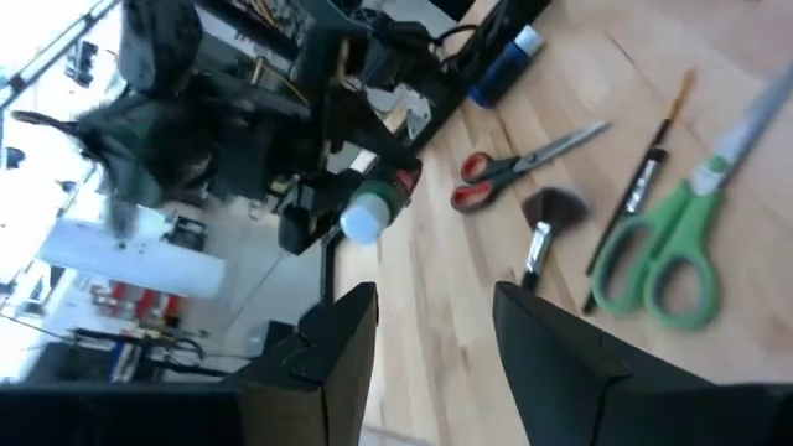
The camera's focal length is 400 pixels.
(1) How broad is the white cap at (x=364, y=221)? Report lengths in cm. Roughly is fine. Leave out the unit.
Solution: 3
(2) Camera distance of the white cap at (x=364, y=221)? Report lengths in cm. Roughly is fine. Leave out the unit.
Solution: 25
